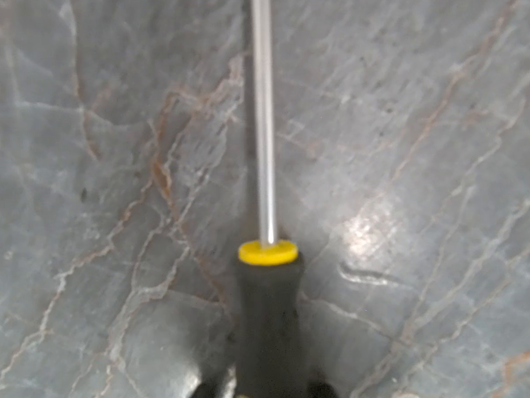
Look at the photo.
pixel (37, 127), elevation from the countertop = 0.000 meters
